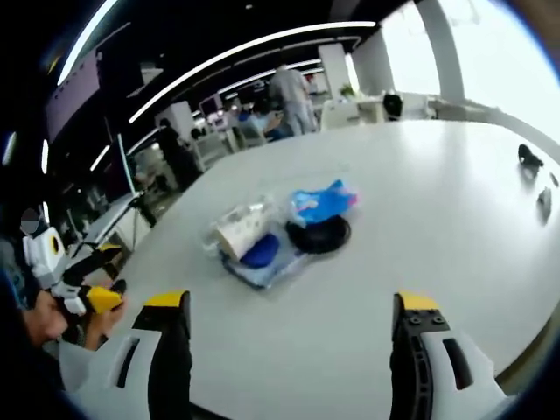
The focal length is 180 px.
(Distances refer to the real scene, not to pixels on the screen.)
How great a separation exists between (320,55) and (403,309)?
19.268ft

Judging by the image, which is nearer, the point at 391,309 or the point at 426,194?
the point at 391,309

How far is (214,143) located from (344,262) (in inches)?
124.61

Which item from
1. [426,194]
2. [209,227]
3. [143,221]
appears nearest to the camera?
[426,194]

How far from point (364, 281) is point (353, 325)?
0.215 ft

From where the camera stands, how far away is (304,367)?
0.150 m

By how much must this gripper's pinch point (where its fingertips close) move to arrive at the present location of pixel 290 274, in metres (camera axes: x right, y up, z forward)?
(-0.011, -0.039, 0.141)

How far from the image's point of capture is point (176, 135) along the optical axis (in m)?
2.882

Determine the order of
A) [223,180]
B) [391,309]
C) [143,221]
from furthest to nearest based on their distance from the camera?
[143,221], [223,180], [391,309]

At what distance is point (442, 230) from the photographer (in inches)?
9.24

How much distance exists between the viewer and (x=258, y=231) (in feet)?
0.985

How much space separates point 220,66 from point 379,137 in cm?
542.7

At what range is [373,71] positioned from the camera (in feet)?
11.721

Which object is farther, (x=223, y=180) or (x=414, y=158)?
(x=223, y=180)

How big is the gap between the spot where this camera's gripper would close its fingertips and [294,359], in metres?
0.117

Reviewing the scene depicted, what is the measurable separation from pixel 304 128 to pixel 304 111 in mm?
269

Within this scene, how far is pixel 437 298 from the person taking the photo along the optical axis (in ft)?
0.519

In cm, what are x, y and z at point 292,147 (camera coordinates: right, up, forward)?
(1.4, 30.7, 83.9)

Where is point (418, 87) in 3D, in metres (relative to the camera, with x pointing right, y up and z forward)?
(2.445, 2.358, 2.251)

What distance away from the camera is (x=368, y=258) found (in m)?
0.250

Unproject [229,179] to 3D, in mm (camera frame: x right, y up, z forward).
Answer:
(-243, 131, 715)

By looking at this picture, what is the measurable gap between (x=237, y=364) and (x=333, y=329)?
0.421 ft

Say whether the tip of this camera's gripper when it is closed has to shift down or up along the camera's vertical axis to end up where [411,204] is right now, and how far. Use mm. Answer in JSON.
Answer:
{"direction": "up", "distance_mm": 71}

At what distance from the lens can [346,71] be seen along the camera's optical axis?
13.197 ft

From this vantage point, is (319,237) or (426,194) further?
(426,194)

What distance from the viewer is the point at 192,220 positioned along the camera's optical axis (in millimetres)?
517

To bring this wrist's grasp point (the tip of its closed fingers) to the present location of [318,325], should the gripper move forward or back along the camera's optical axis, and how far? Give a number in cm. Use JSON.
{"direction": "forward", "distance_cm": 6.4}
